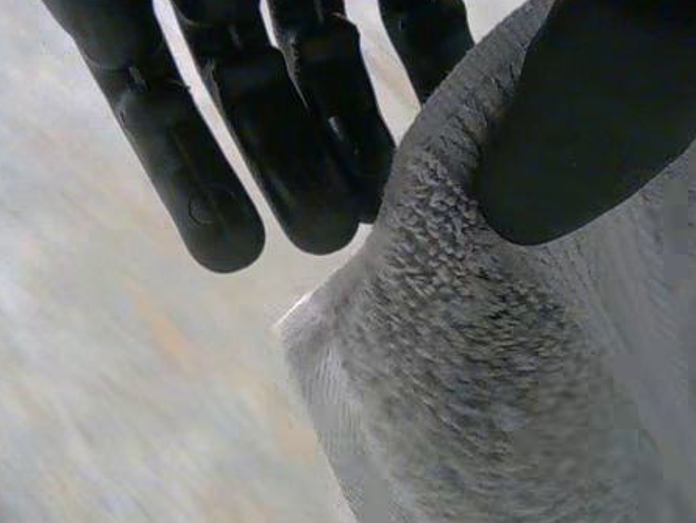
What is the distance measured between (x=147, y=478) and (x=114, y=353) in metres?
0.123

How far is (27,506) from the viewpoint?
0.578 meters

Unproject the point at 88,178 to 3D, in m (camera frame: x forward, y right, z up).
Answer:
(0.673, -0.277, 0.088)

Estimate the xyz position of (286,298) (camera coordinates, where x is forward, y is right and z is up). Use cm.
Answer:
(59.9, -5.9, -3.6)

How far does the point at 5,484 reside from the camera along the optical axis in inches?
23.13

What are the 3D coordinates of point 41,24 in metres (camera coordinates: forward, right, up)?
(0.746, -0.362, 0.281)

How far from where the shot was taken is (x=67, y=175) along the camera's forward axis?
67.8 centimetres

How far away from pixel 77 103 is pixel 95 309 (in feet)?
0.800

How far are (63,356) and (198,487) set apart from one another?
7.51 inches

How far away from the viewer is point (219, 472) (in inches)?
21.99

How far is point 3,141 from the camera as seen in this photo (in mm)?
703

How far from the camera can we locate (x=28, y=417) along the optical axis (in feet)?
1.980

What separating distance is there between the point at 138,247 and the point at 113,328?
3.34 inches

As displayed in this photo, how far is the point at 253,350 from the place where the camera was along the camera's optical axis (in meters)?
0.588

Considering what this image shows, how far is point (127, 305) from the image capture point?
0.622m

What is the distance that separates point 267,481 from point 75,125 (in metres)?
0.440

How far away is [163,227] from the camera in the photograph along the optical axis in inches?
25.22

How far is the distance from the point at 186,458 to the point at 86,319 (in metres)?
0.175
